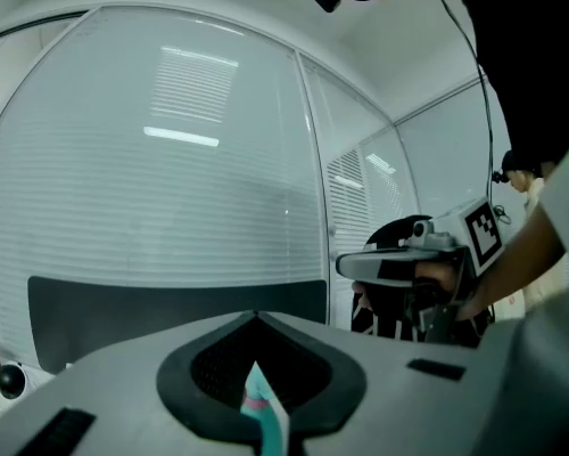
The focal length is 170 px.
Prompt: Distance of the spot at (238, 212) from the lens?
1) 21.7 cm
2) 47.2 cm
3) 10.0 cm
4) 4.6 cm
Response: 2

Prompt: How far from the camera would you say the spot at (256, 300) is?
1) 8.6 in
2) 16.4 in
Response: 2

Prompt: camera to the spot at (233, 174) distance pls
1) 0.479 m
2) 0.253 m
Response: 1

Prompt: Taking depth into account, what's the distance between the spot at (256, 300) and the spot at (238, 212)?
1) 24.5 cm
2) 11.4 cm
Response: 1

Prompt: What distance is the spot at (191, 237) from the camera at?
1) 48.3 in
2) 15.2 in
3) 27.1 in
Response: 2

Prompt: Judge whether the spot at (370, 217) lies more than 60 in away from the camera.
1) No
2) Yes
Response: 1

